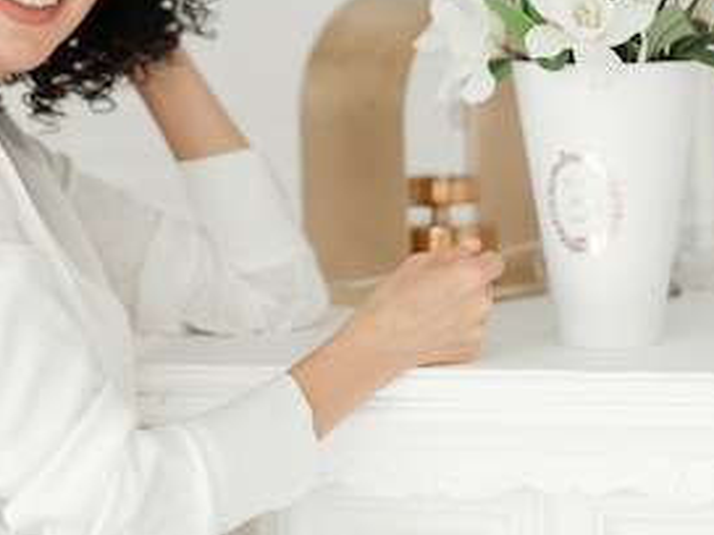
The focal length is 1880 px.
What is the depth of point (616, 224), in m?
1.63
